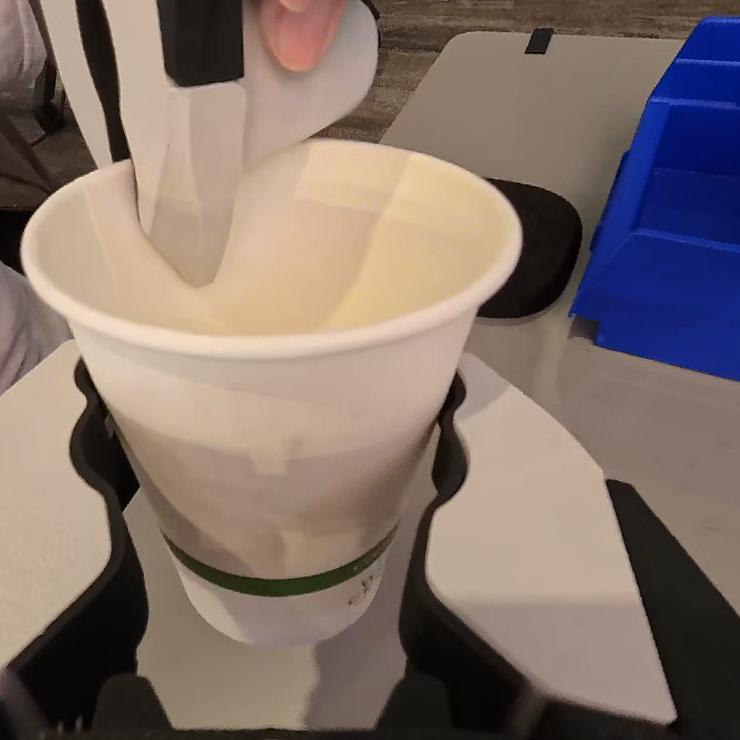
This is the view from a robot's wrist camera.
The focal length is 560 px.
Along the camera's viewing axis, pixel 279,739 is 4.9 cm out.
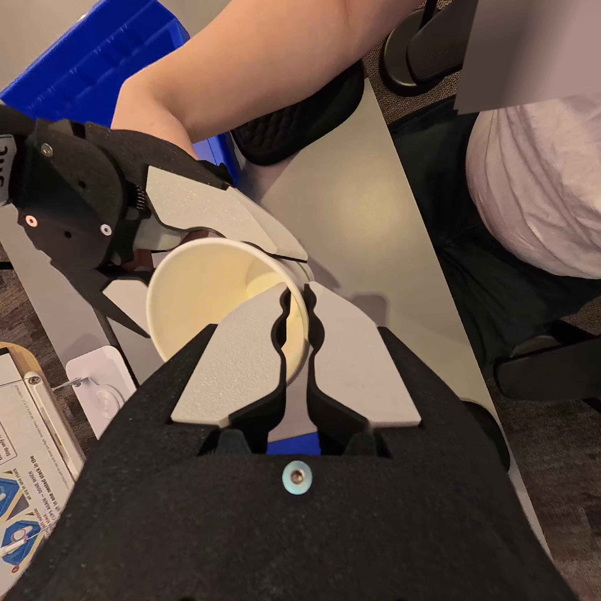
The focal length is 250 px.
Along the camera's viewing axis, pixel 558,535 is 105.0 cm out.
